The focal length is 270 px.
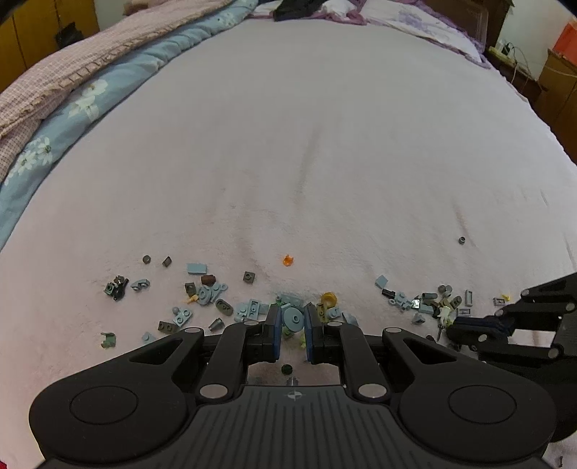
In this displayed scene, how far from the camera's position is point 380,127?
14.36 inches

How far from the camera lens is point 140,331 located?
18.8cm

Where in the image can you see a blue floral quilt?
(71, 115)

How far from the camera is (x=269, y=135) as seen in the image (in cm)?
33.2

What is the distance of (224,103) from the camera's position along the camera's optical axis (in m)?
0.387

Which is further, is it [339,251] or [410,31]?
[410,31]

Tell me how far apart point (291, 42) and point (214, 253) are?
72.7cm

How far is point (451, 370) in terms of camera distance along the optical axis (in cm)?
6.1

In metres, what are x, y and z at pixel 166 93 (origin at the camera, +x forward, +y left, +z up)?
(0.422, 0.255, 0.300)

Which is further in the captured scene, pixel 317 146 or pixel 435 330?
pixel 317 146

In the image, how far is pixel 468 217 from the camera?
0.911 ft

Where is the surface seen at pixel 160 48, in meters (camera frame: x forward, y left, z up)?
(0.504, 0.363, 0.528)

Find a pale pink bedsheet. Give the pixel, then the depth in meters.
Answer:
[307, 162], 0.304 meters

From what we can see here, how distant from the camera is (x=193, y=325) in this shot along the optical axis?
0.640ft

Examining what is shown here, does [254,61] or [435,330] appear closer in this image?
[435,330]

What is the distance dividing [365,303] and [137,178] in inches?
11.59

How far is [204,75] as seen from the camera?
470 millimetres

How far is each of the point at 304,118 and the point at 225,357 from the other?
36.5cm

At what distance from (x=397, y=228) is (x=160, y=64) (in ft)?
2.260
